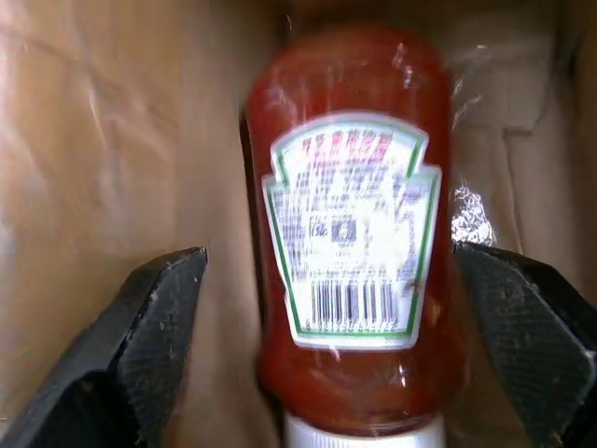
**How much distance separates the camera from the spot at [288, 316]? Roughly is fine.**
Approx. 4in.

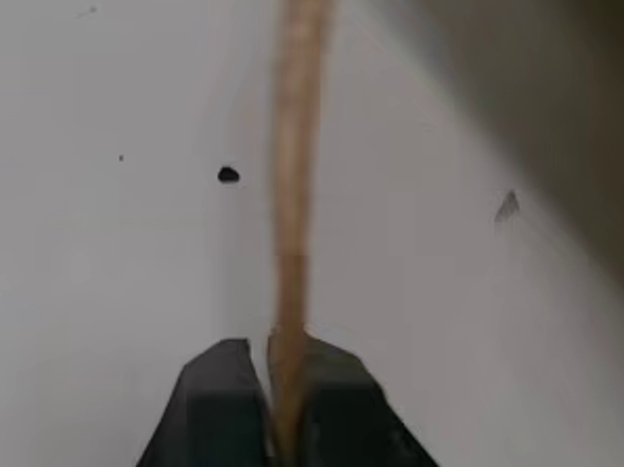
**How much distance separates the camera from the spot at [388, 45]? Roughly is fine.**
Approx. 5in.

